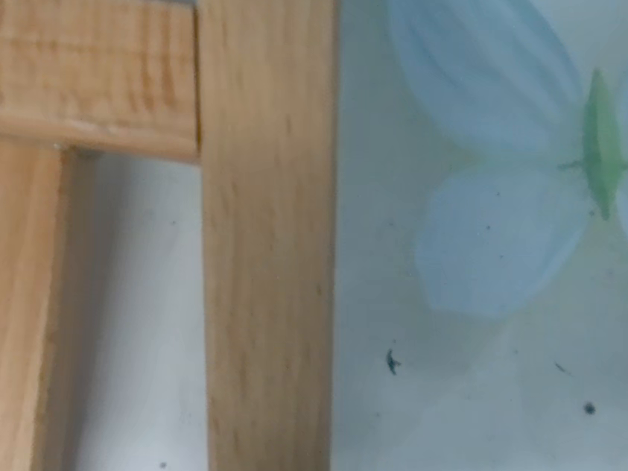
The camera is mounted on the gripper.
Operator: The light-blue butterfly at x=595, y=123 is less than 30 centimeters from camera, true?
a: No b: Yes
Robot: b
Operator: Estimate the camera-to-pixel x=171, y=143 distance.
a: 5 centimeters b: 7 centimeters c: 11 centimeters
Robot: b
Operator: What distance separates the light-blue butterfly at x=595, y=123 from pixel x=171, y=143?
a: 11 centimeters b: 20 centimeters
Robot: a
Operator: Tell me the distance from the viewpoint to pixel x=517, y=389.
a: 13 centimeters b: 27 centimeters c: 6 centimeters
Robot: a
